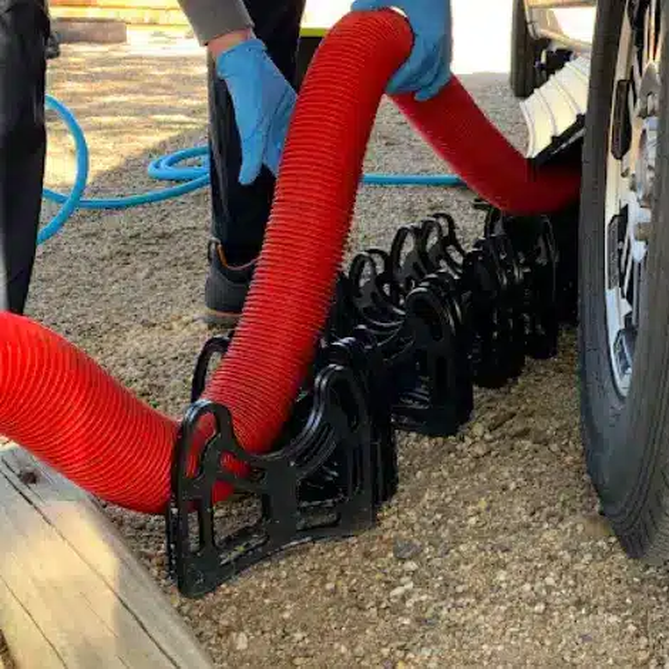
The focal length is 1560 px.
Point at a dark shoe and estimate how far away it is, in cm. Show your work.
Pixel: (225, 288)
Edge pixels: (219, 245), (224, 326)
Apparent span = √((224 - 219)² + (326 - 245)²) = 81 px
Actual span ≈ 13.2 cm
Depth = focal length × actual span / apparent span = 1560 × 13.2 / 81 = 254.2 cm
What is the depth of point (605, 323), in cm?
204.0
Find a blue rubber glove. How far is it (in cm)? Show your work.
Pixel: (256, 106)
Edge pixels: (248, 40), (275, 175)
Apparent span = √((275 - 248)² + (175 - 40)²) = 138 px
Actual span ≈ 19.0 cm
Depth = focal length × actual span / apparent span = 1560 × 19.0 / 138 = 214.8 cm
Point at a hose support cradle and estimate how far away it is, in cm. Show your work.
Pixel: (370, 390)
Edge pixels: (168, 564), (572, 211)
Apparent span = √((572 - 168)² + (564 - 211)²) = 536 px
Actual span ≈ 71.7 cm
Depth = focal length × actual span / apparent span = 1560 × 71.7 / 536 = 208.7 cm
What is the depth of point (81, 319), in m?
2.587
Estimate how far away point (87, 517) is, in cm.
191.6
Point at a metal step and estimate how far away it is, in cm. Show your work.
Pixel: (557, 111)
Edge pixels: (533, 164), (581, 57)
Apparent span = √((581 - 533)² + (164 - 57)²) = 117 px
Actual span ≈ 20.1 cm
Depth = focal length × actual span / apparent span = 1560 × 20.1 / 117 = 268.0 cm
